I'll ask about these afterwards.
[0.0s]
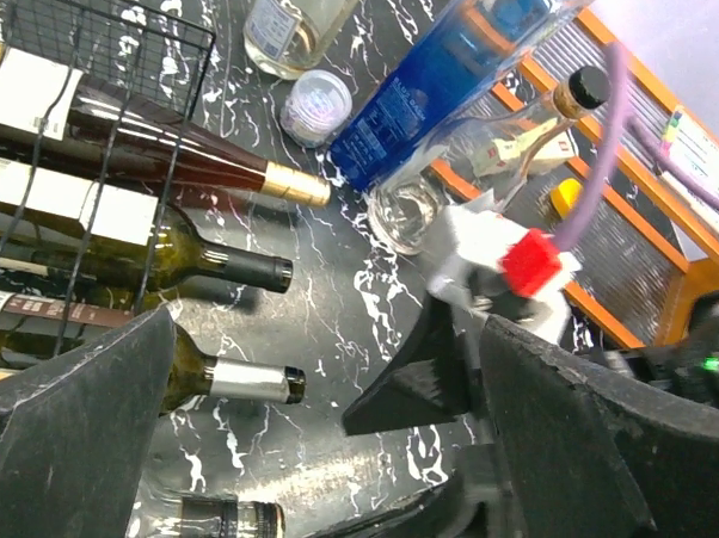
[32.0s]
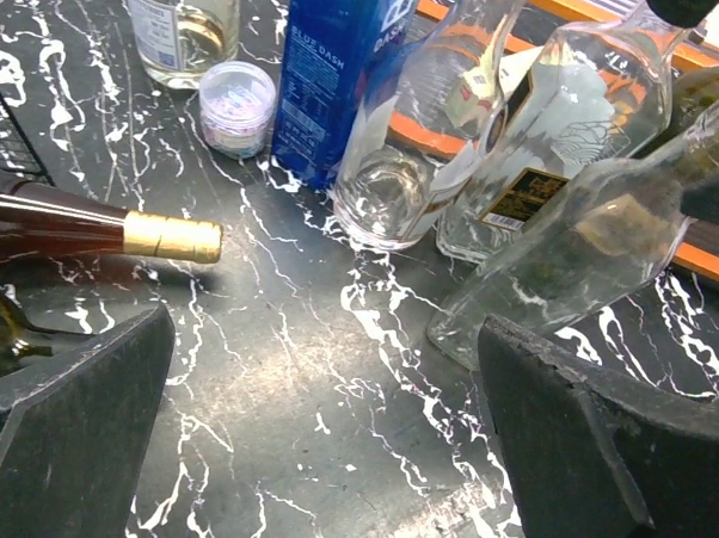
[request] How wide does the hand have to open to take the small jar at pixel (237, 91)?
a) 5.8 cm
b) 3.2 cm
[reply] a
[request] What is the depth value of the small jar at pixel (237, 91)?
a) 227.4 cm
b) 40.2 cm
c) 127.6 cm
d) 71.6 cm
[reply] b
